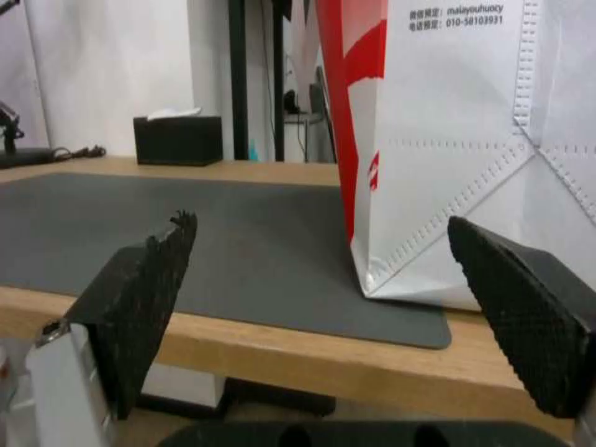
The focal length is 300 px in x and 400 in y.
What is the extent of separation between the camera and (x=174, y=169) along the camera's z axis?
0.749 metres

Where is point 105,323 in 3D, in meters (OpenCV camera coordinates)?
(-0.047, 0.018, 0.072)

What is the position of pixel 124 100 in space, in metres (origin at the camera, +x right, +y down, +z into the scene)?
(-0.540, -0.286, 0.924)

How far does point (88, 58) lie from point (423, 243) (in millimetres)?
1083

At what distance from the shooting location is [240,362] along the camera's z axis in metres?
0.243

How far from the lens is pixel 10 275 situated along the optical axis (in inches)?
11.79

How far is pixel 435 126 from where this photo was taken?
0.746 feet

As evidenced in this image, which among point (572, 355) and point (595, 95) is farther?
point (595, 95)

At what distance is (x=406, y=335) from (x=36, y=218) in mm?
512

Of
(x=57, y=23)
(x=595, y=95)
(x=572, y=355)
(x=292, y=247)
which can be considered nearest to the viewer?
(x=572, y=355)

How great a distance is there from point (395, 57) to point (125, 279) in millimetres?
220

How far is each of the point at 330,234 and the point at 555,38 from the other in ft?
0.855

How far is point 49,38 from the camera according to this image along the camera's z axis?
0.926 meters

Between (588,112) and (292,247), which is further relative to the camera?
(292,247)

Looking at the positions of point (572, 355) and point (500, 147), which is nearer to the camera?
point (572, 355)

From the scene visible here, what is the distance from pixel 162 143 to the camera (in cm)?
78.9

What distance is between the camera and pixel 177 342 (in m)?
0.250

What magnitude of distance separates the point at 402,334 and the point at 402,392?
34mm

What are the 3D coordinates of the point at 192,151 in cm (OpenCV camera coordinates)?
(-27.8, -14.1, 78.5)

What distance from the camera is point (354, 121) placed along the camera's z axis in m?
0.261

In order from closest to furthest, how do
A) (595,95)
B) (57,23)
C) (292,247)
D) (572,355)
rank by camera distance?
(572,355) < (595,95) < (292,247) < (57,23)

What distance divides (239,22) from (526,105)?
887 millimetres

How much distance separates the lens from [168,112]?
0.796 meters
